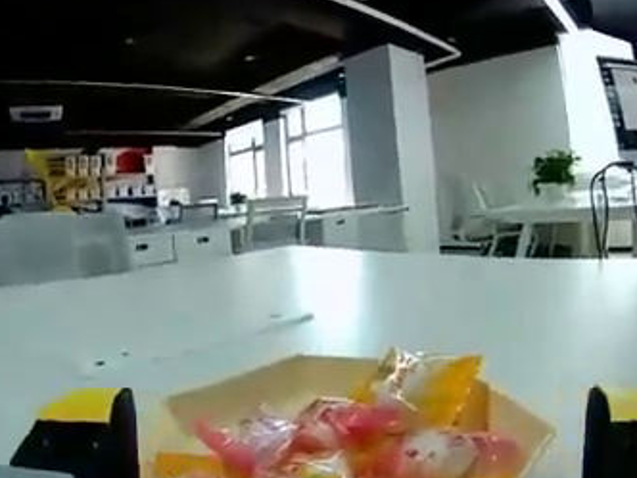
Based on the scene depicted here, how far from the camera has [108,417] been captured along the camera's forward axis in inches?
3.35

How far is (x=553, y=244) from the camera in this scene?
202.1cm

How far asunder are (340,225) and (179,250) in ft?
4.451

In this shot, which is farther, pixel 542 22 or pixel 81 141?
pixel 81 141

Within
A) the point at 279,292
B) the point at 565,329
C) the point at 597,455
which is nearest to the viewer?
the point at 597,455

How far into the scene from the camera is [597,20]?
0.533m

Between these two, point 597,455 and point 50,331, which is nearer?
point 597,455

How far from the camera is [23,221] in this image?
2.642 feet

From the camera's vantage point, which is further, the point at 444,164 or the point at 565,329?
the point at 444,164

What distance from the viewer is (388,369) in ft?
0.740

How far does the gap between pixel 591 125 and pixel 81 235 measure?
4547mm

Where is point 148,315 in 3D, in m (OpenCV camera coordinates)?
(-0.246, 0.114, 0.544)

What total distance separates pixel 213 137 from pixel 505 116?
406.3cm

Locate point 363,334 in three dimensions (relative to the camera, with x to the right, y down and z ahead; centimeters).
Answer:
(4.7, 10.3, 42.4)

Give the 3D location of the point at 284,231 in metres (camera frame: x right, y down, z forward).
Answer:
(-0.237, -0.052, 2.860)

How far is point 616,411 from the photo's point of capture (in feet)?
0.235

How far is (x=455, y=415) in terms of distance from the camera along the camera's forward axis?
0.189 m

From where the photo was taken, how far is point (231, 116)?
575.7cm

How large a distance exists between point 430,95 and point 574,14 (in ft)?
7.352

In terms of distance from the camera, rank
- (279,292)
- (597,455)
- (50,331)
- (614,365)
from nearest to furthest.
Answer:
(597,455)
(614,365)
(50,331)
(279,292)

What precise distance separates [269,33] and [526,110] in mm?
3026

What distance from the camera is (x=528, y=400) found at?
23.9 centimetres

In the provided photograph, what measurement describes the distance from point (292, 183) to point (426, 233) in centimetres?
209.3
